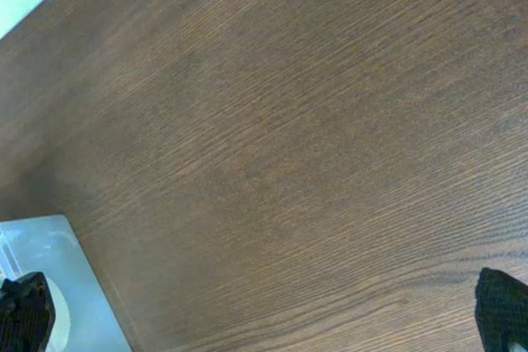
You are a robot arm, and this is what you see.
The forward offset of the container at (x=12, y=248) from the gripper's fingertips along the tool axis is 0.219 meters.
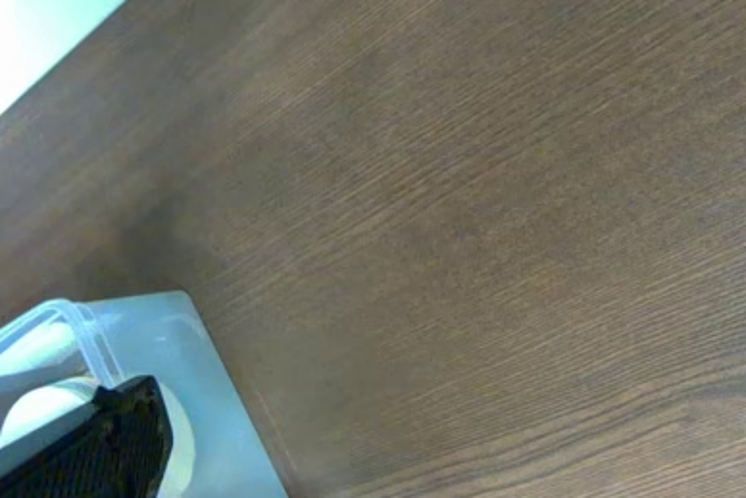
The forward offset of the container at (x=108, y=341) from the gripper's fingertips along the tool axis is 0.219 meters.
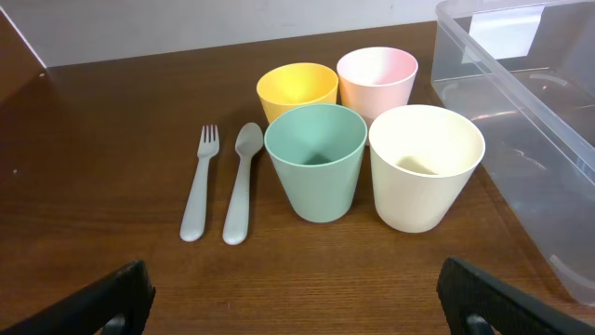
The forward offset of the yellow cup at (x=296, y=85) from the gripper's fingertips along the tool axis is 0.255 meters.
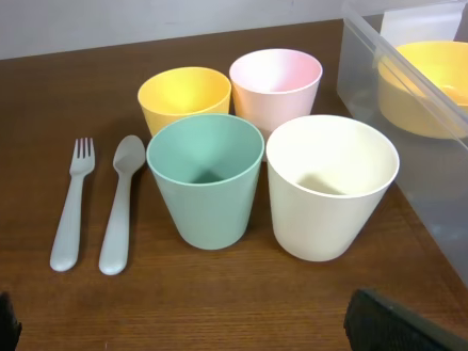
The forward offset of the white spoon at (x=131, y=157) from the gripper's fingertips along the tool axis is 0.261 meters.
